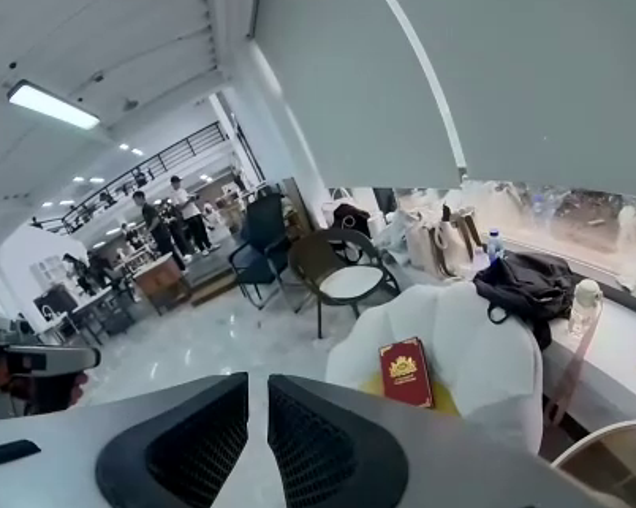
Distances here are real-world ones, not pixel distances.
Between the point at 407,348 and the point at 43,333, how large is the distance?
495.9cm

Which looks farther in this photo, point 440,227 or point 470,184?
point 440,227

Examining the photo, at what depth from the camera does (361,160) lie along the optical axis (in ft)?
5.46

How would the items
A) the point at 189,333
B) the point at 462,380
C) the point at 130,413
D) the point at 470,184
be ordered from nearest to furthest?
the point at 130,413
the point at 462,380
the point at 470,184
the point at 189,333

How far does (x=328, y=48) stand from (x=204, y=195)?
3.44m

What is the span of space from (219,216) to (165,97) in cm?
212.7

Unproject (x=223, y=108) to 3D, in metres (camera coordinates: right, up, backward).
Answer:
(-1.565, 2.644, -3.673)

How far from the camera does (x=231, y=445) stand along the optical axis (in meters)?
0.08

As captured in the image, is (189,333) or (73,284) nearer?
(189,333)

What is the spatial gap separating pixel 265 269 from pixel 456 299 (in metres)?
1.44

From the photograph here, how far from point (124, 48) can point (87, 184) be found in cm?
284.9

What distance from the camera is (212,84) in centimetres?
278.5

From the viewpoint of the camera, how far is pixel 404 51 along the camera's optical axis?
33.42 inches

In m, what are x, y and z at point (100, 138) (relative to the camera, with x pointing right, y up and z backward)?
(-2.812, 1.616, -2.181)

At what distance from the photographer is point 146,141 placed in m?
3.23

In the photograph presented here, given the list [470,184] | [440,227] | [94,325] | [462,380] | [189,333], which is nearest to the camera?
[462,380]

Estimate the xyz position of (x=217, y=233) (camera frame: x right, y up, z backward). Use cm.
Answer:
(-177.3, 37.6, -400.1)

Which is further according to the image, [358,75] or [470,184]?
[358,75]

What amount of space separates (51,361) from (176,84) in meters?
3.76

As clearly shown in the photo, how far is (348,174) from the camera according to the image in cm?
195.1

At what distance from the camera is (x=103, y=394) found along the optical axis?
1638 millimetres

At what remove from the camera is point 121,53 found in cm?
134.0

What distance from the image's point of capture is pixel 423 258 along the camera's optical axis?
1166 millimetres
